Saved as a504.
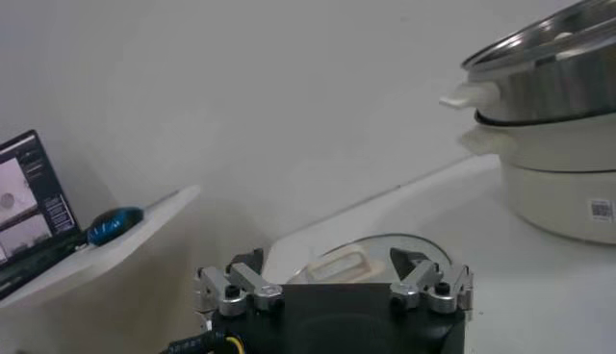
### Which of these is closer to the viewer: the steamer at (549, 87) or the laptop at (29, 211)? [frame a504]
The steamer

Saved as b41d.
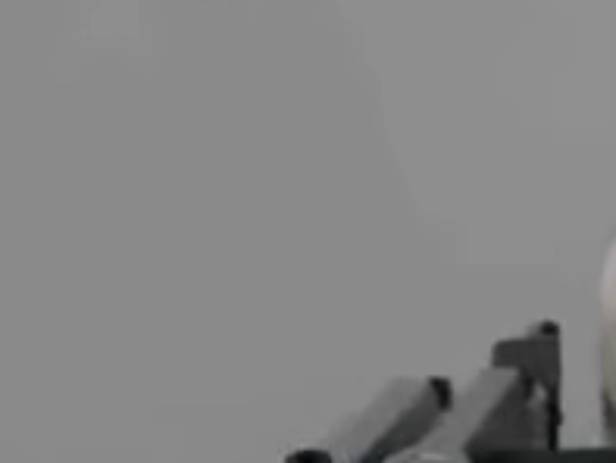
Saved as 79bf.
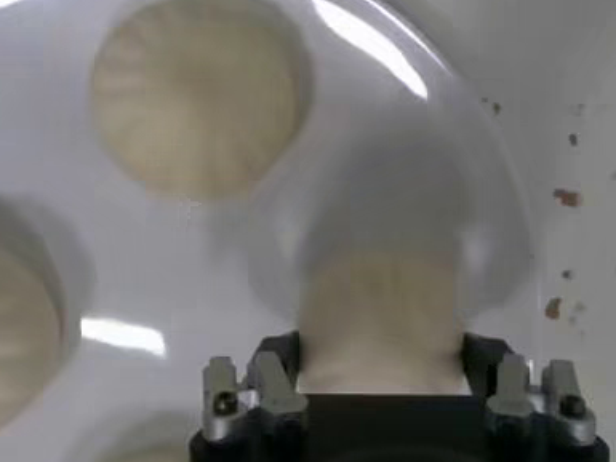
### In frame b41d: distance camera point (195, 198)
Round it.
About 0.53 metres

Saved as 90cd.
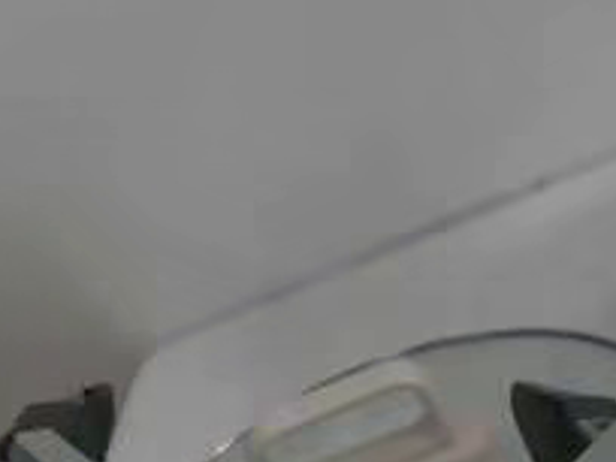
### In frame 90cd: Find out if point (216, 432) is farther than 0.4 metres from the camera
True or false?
True

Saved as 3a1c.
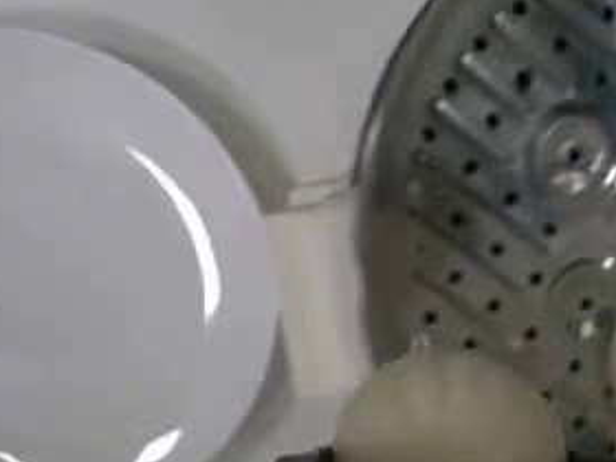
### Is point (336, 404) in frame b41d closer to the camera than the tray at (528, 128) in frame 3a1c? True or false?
False

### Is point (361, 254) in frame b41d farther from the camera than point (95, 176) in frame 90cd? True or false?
False

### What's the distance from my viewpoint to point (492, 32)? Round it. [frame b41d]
About 0.49 metres

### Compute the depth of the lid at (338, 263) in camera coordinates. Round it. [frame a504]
About 0.43 metres

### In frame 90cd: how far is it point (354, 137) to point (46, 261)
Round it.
About 0.25 metres

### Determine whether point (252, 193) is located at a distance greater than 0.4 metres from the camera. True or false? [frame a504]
True

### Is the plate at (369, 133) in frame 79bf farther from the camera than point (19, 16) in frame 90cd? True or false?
False

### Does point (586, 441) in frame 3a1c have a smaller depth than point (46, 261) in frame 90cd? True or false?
True

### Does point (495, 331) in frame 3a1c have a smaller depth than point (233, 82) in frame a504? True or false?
True

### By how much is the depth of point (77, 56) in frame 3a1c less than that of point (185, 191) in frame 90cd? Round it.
0.26 metres

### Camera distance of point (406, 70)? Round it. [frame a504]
About 0.64 metres

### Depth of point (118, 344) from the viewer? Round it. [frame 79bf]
About 0.25 metres

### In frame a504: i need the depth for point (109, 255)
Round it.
About 0.36 metres

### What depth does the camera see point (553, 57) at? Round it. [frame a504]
About 0.27 metres

